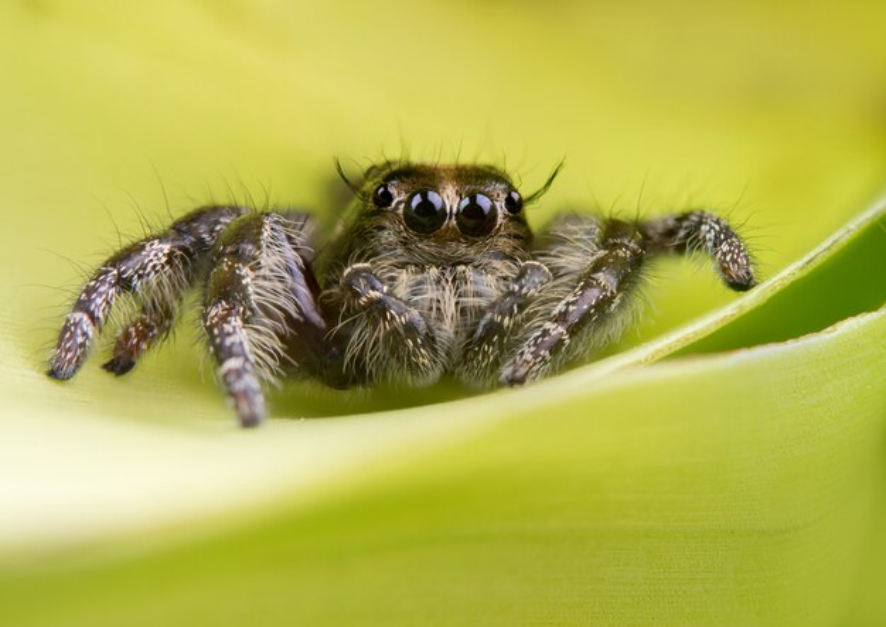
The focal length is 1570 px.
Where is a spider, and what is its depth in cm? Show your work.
Position in the image: (392, 286)
Endpoints: (70, 314), (749, 258)
Size in the image = sqrt((749 - 70)^2 + (314 - 258)^2) = 681 px
Real size ≈ 1.7 cm
Depth = focal length * real size / size in the image = 1570 * 1.7 / 681 = 3.9 cm
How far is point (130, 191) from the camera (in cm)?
3.9
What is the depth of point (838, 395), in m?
0.029
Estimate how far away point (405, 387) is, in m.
0.038
